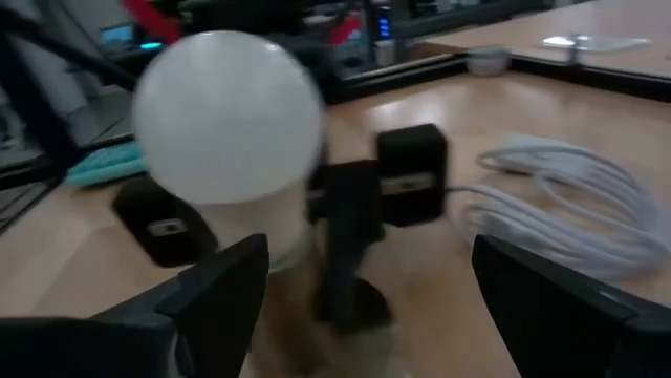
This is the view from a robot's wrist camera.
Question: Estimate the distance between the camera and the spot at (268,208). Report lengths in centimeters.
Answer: It's roughly 10.9 cm from the lens.

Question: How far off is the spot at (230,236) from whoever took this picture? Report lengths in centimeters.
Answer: Looks like 11.9 cm.

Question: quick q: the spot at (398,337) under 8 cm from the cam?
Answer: no

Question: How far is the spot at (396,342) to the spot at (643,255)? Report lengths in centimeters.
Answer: I get 14.7 cm.

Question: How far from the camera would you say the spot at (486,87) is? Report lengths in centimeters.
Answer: Roughly 50.4 cm from the viewpoint.

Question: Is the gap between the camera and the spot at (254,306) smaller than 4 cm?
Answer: no

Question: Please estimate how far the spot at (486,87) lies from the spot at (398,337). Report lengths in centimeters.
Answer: Looks like 44.3 cm.

